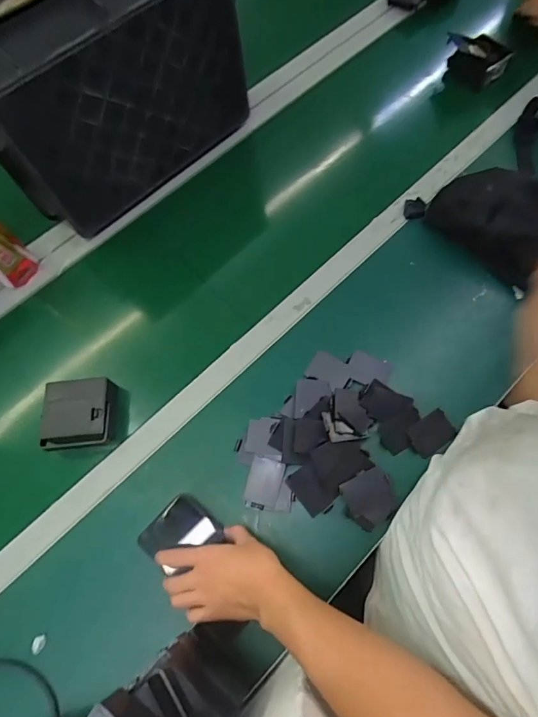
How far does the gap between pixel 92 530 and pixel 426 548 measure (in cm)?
41.9

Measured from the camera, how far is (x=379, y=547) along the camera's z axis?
0.526 metres

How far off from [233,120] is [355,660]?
0.847 meters

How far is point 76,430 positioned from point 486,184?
2.322 feet

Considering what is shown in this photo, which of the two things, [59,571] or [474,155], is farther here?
[474,155]

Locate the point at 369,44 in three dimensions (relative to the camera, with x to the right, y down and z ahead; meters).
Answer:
(0.219, -0.665, 0.900)

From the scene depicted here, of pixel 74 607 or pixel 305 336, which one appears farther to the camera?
pixel 305 336

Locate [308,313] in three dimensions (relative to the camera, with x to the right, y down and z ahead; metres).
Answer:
(0.067, -0.070, 0.673)

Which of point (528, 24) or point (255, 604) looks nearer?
point (255, 604)

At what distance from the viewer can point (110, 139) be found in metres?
0.652

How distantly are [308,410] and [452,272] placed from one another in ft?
1.055

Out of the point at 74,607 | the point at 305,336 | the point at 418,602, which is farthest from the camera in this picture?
the point at 305,336

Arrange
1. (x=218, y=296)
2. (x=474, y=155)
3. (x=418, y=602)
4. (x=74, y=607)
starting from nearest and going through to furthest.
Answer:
(x=418, y=602), (x=74, y=607), (x=474, y=155), (x=218, y=296)

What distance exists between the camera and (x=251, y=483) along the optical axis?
57.3 cm

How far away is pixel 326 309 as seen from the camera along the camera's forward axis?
26.58 inches

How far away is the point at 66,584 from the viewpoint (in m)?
0.548

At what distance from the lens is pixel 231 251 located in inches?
43.88

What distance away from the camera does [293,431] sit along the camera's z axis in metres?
0.568

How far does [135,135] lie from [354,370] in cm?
48.4

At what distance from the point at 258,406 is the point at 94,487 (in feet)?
0.794

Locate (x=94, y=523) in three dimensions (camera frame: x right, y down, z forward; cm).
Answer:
(-22.3, 21.7, 56.9)

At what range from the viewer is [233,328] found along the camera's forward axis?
1.199 meters

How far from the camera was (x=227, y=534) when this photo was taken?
0.523 m
